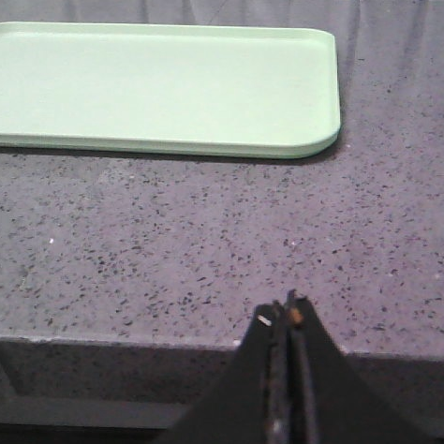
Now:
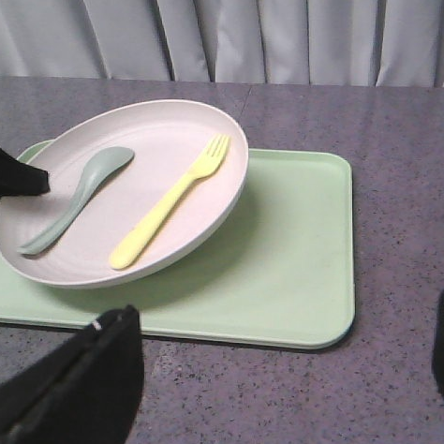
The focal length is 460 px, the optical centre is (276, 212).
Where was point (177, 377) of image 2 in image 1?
[128, 183]
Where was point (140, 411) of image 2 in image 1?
[79, 208]
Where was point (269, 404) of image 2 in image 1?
[239, 201]
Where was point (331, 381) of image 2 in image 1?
[313, 184]
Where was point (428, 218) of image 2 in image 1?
[421, 75]
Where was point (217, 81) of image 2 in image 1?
out of view
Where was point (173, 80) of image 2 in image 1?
out of view
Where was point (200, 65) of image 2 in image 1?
out of view
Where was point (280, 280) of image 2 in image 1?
[255, 114]
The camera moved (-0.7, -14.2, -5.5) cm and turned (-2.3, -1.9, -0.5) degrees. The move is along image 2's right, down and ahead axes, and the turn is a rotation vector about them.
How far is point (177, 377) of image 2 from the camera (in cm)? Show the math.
Same point in image 1: (128, 183)
Lens distortion: small
Without the rotation = (128, 183) rotated by (2.3, 1.9, 0.5) degrees = (145, 164)
Disparity in y = 164 − 377 = -213 px
Pixels from centre = 164 − 212 = -48 px
Depth = (focal length × move down − pixels from centre × move ahead) ÷ disparity = (460 × (-14.2) − (-48) × (-5.5)) ÷ (-213) = (-6532 − 264) ÷ (-213) = -6796 ÷ (-213) = 31.9 cm
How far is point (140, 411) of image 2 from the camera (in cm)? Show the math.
Same point in image 1: (79, 208)
Lens distortion: small
Without the rotation = (79, 208) rotated by (2.3, 1.9, 0.5) degrees = (97, 188)
Disparity in y = 188 − 411 = -223 px
Pixels from centre = 188 − 212 = -24 px
Depth = (focal length × move down − pixels from centre × move ahead) ÷ disparity = (460 × (-14.2) − (-24) × (-5.5)) ÷ (-223) = (-6532 − 132) ÷ (-223) = -6664 ÷ (-223) = 29.9 cm
